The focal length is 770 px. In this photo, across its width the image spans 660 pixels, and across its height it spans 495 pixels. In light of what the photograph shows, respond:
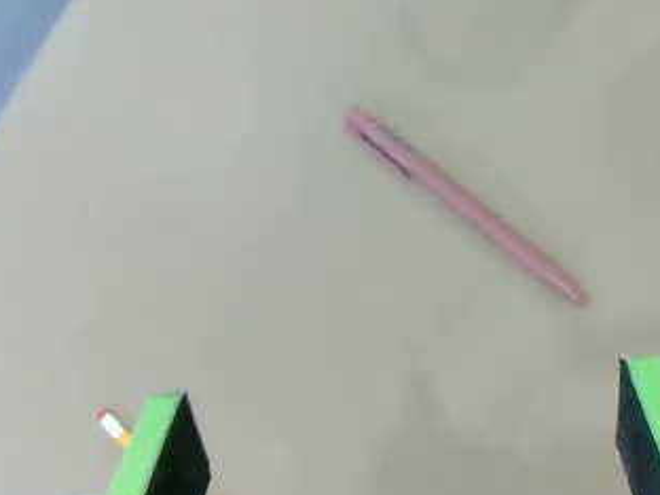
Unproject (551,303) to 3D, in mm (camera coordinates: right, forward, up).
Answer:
(90, 306, -24)

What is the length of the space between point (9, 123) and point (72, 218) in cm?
9.9

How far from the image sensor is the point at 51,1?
6.417 ft

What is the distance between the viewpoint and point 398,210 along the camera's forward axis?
0.343 meters

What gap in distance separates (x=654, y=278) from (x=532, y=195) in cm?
6.3

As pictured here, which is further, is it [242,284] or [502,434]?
[242,284]

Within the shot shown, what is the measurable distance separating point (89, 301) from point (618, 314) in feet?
0.901

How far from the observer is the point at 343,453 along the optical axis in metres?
0.332

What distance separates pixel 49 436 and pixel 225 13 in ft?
0.842

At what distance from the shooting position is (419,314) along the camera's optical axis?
0.329 metres

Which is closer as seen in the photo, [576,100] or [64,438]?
[576,100]

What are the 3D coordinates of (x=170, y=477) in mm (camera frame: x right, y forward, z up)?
(-29, 131, -41)

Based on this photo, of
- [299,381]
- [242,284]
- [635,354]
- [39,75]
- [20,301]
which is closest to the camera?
[635,354]

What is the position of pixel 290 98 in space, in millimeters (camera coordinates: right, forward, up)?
(-20, 379, 74)

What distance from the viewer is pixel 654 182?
0.969ft

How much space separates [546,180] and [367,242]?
0.085m

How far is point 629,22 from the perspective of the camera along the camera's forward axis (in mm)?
312

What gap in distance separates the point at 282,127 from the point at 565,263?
156mm

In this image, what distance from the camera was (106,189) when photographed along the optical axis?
1.382 ft

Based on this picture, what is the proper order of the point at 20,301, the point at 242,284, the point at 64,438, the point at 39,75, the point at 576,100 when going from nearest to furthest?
the point at 576,100 < the point at 242,284 < the point at 64,438 < the point at 20,301 < the point at 39,75

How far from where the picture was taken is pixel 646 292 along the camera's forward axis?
0.950 feet

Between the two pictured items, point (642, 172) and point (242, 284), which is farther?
point (242, 284)

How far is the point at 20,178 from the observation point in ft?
1.493
